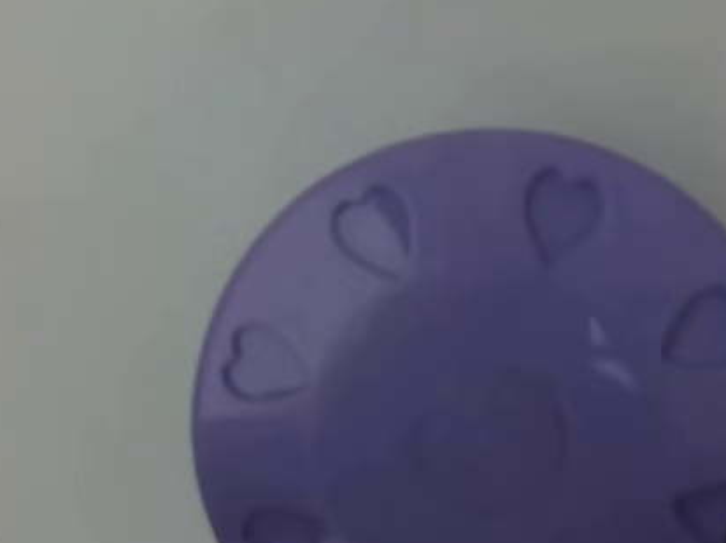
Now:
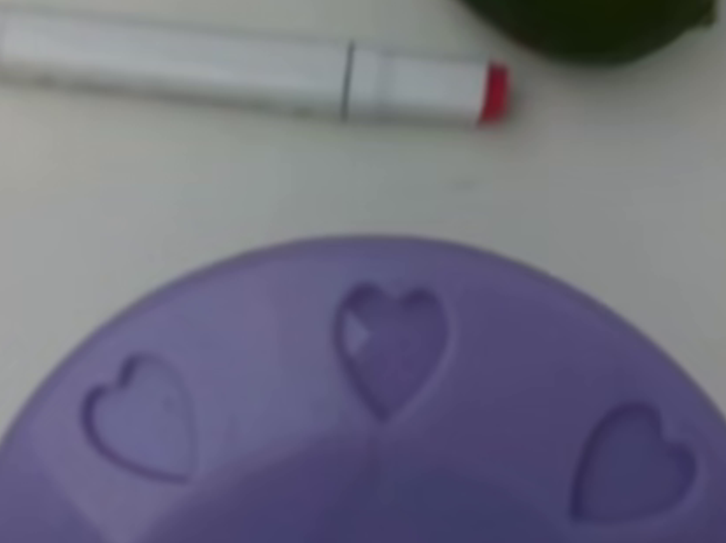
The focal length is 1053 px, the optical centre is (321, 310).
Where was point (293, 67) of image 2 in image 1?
out of view
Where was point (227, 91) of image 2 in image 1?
out of view
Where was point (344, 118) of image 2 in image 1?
out of view
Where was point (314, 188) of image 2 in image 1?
out of view
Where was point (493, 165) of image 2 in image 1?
out of view
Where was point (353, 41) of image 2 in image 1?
out of view
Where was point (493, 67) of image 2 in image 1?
out of view
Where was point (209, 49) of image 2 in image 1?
out of view
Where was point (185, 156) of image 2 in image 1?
out of view
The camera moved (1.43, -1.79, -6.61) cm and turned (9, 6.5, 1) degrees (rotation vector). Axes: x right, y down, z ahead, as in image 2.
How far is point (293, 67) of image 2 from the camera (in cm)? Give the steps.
Same point in image 1: out of view, so can't triangulate
Depth ≈ 24.3 cm
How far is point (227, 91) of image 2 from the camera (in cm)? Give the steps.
Same point in image 1: out of view, so can't triangulate
Depth ≈ 24.6 cm
